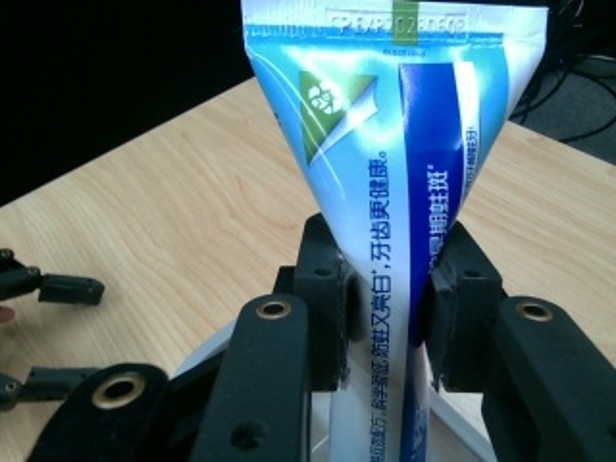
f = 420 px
Input: Which one's nearer, pixel 555,216 or pixel 174,74?
Output: Pixel 555,216, it seems.
Input: Pixel 168,210 vs the toothpaste tube at 391,174: how much deeper into the scene is the first? No need to be exact.
Output: 0.32 m behind.
Input: Pixel 407,420 and pixel 114,116: which one is nearer to the camera?
Output: The nearer one is pixel 407,420.
